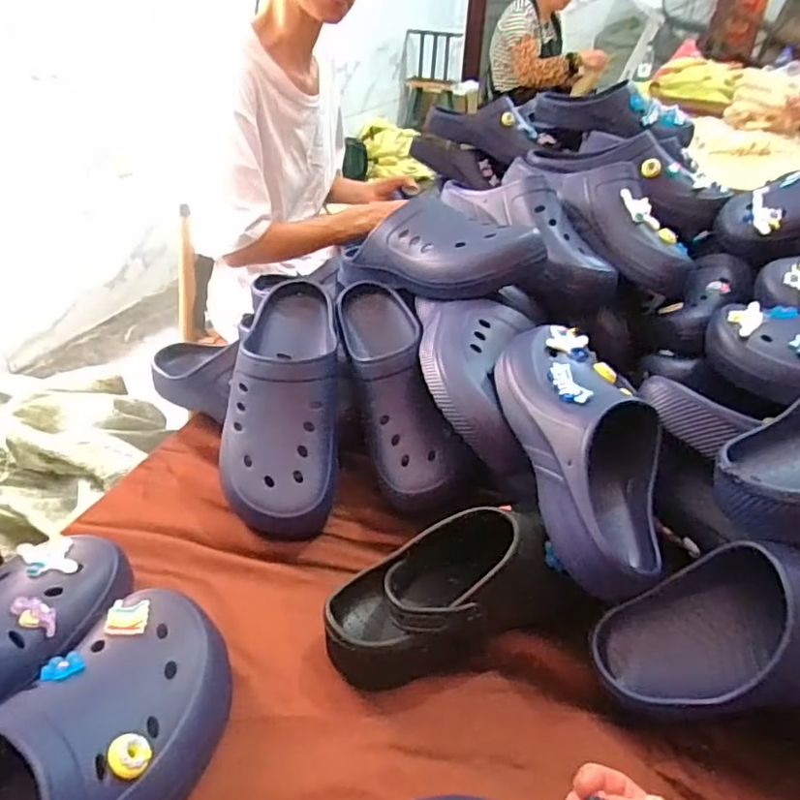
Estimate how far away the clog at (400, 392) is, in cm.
66.3
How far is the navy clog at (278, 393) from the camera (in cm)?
64.8
